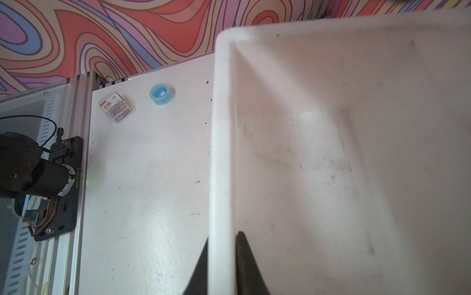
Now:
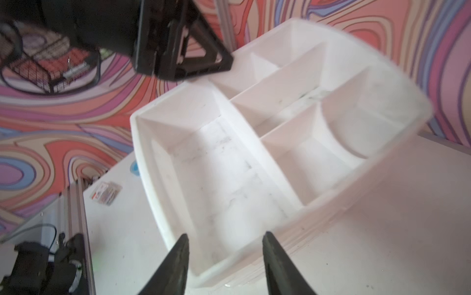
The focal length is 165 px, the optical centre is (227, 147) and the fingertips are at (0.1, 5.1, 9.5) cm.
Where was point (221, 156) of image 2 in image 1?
[324, 192]
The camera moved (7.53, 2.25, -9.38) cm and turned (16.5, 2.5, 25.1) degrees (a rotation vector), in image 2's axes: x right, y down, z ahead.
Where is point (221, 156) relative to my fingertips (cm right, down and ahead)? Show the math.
In image 1: (324, 192)
Lens distortion: small
Without the rotation = (324, 192) rotated by (-16.5, -2.5, -25.1) degrees = (343, 195)
Shift in x = 343 - 221 = 122 px
Pixels from centre = 343 - 227 = 116 px
Depth = (focal length · move right - pixels from centre · move ahead) / shift = (165 · 7.53 - 116 · (-9.38)) / 122 = (1242.45 - (-1088.08)) / 122 = 2330.53 / 122 = 19.1 cm
Right of the camera = (x - centre x) · depth / focal length = (221 - 227) · 19.1 / 165 = -0.7 cm
Down from the camera = (y - centre y) · depth / focal length = (156 - 147) · 19.1 / 165 = 1.0 cm
From the fingertips = (right, down, depth) - fingertips = (-0.7, 1.0, 19.1) - (0.1, 5.1, 9.5) = (-0.8, -4.1, 9.6) cm
Between the fingers? no
